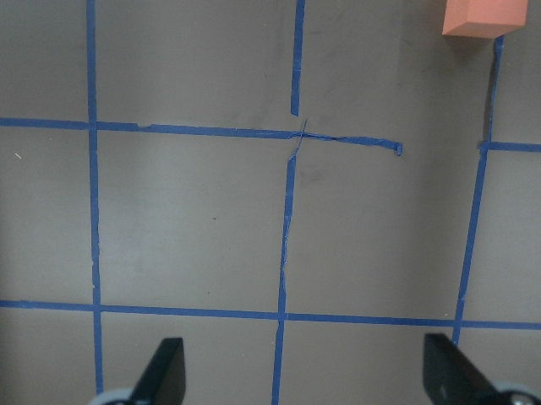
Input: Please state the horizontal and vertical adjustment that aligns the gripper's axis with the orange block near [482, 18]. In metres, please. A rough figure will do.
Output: 0.20 metres right, 0.22 metres up
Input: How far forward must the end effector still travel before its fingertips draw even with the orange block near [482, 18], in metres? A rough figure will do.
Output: 0.27 metres
